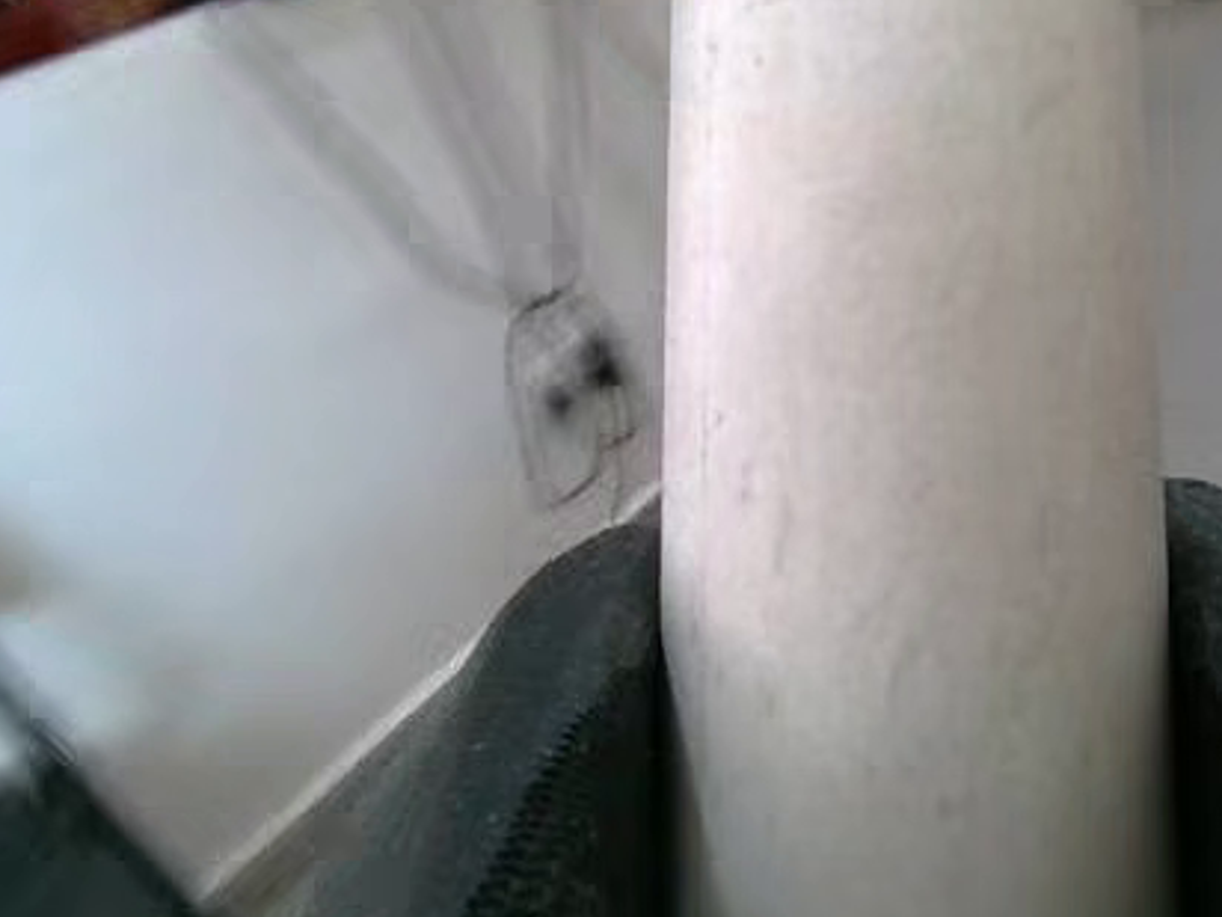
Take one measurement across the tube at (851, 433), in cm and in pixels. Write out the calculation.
Real size ≈ 3.1 cm
Opposite edges: (669, 436), (1155, 430)
Size in the image = √((1155 - 669)² + (436 - 430)²) = 486 px
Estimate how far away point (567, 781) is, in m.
0.064
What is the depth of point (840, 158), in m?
0.071
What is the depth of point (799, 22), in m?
0.073
